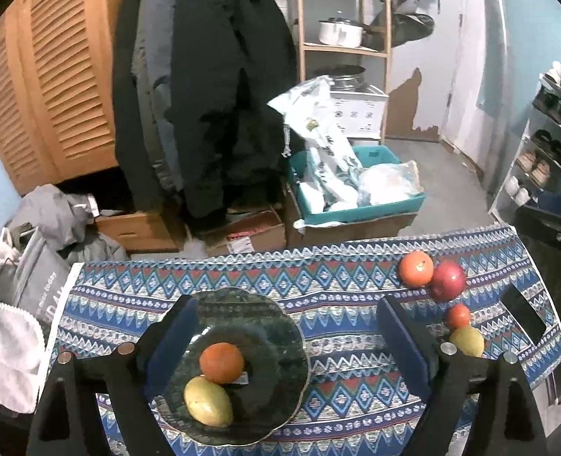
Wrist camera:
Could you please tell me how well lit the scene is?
Brightly and clearly lit.

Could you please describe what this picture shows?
Two dark grippers reach over a table with a blue patterned cloth, a dark round plate and several fruits, with hanging clothes, shelves and storage boxes in the background.

How far back from the lens is the small tangerine at 458,316 (centimeters)?
31.8

Along the viewing direction, how far away is point 347,296 (centimeters)?
38.6

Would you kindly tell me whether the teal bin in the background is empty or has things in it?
It has things in it.

Which is the more faraway one, the teal bin at 360,199 or the yellow fruit at 467,341?
teal bin

Please tell me the depth of the red apple at 447,280 as seen from the camera. Report lengths in centimeters.
34.4

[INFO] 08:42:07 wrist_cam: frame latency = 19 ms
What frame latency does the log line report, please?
19 ms

